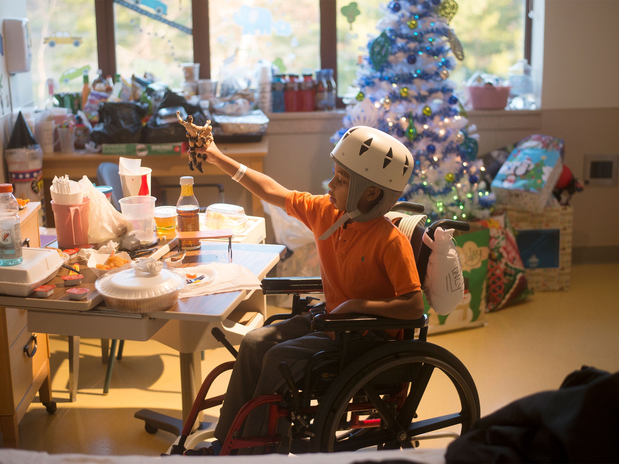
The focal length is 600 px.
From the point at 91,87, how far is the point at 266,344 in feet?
9.21

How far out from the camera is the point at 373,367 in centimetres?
162

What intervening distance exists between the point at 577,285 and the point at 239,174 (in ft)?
8.96

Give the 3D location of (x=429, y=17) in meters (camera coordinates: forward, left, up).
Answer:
(3.31, -0.66, 1.18)

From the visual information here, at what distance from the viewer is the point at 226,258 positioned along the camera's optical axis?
6.66 feet

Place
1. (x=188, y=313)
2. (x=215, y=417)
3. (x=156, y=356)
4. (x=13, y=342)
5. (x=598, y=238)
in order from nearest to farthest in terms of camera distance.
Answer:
(x=188, y=313) → (x=13, y=342) → (x=215, y=417) → (x=156, y=356) → (x=598, y=238)

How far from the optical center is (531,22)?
4270mm

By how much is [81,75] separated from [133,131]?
0.95m

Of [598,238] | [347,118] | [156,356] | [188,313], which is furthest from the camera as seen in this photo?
[598,238]

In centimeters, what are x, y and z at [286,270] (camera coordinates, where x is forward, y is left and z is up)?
(356, 14, -23)

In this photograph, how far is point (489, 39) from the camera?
4.28m

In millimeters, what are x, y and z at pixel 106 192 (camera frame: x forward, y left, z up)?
(2293, 771, 149)

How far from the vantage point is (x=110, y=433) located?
7.84ft

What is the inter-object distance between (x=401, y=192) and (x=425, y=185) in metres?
1.56

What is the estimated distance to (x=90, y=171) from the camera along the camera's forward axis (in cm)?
354

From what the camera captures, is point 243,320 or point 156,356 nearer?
point 243,320

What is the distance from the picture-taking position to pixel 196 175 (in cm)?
392

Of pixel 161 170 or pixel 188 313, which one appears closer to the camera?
pixel 188 313

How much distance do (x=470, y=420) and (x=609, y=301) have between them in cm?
228

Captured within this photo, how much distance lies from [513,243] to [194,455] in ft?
8.07

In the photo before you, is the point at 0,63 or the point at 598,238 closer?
the point at 0,63

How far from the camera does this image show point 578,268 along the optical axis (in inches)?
167

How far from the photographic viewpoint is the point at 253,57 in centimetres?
418
